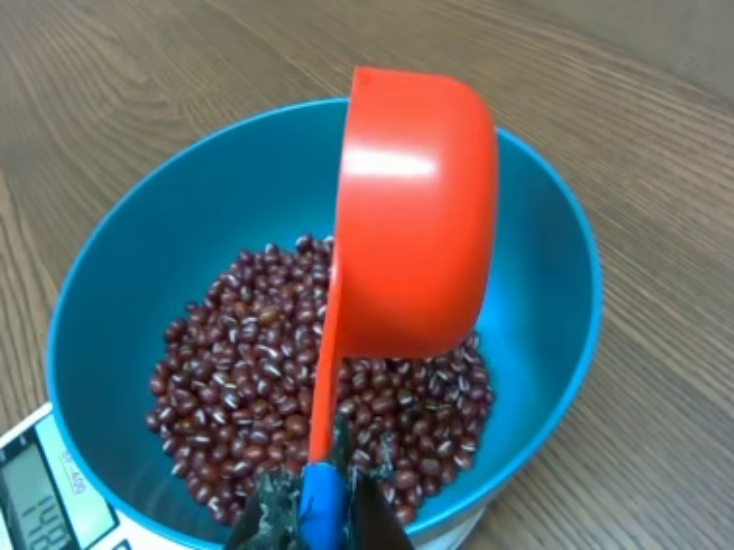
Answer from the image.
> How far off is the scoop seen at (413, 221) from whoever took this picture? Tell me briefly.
125 millimeters, roughly.
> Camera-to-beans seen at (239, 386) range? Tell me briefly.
Its depth is about 216 millimeters.
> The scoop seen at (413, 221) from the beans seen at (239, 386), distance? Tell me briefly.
Around 116 millimeters, point to point.
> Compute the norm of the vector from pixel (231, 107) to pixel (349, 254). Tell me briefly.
Looks like 335 millimeters.
